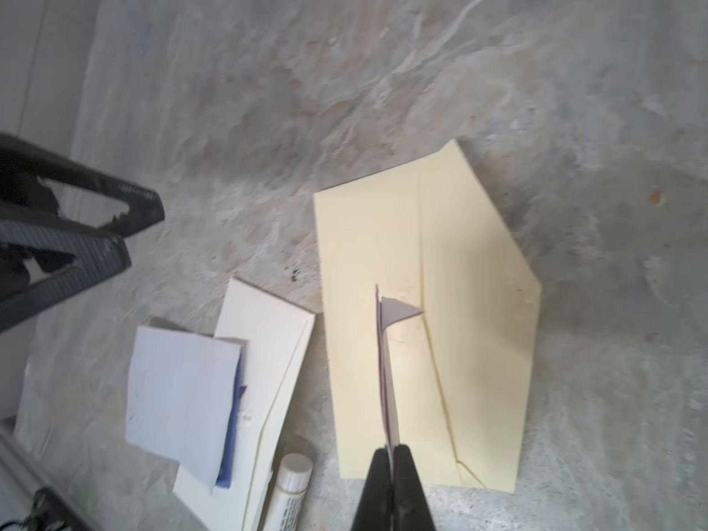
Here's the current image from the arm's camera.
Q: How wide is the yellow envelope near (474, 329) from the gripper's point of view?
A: 16.0 cm, roughly.
